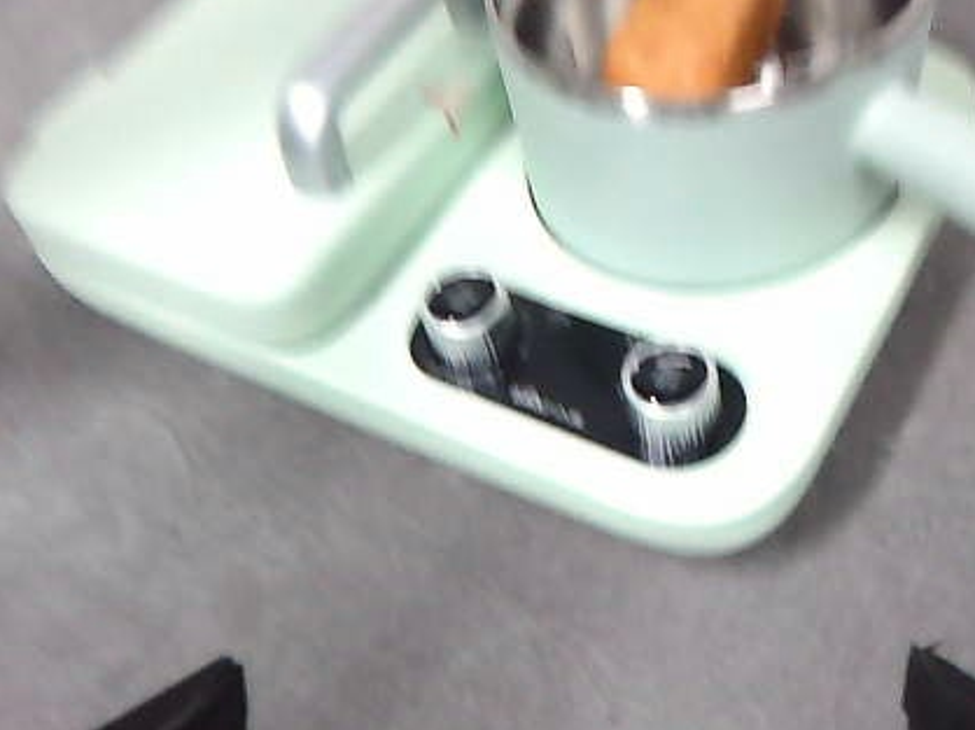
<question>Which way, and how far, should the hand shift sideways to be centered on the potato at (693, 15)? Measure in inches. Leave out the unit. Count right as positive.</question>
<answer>1.6</answer>
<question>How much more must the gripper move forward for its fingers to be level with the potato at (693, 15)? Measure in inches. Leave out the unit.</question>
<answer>11.2</answer>
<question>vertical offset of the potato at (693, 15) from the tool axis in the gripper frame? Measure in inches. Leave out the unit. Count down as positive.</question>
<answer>-3.0</answer>
